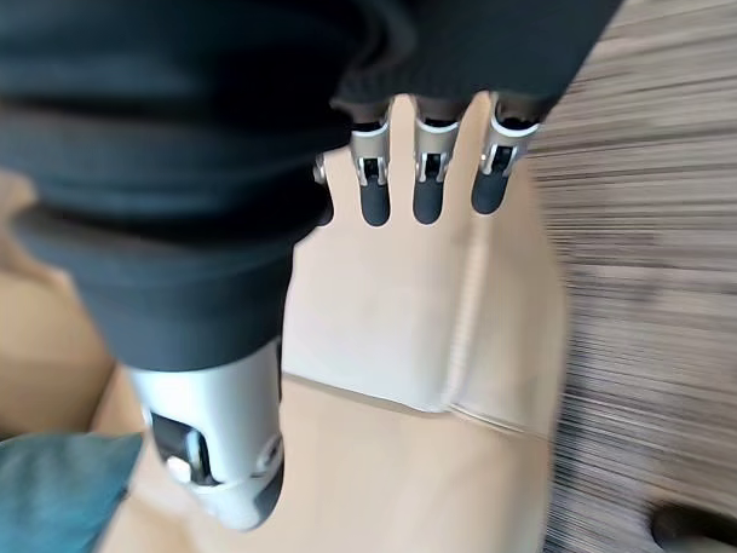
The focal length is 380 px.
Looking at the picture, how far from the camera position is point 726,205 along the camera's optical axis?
56.1 cm

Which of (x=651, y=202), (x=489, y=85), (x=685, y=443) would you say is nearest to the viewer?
(x=489, y=85)

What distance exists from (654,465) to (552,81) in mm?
609

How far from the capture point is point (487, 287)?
250 mm

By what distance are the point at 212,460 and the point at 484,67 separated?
77mm

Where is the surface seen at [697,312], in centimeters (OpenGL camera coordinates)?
(45.1, -5.0, -53.1)

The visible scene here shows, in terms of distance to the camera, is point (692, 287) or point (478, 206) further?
point (692, 287)

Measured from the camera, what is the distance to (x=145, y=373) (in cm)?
5.1

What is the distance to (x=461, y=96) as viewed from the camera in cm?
7.1

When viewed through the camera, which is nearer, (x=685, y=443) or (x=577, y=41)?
(x=577, y=41)

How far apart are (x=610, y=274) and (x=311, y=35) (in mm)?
670

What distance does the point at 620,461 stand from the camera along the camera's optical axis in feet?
1.666

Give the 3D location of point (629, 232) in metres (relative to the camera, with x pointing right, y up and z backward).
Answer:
(0.405, 0.067, -0.606)

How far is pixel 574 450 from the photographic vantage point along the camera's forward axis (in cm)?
53.6

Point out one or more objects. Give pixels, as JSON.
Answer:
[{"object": "blue cushion", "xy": [39, 500]}]

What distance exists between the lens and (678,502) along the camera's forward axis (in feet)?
1.529

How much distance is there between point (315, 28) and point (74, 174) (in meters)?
0.031

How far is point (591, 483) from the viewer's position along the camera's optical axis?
20.20 inches
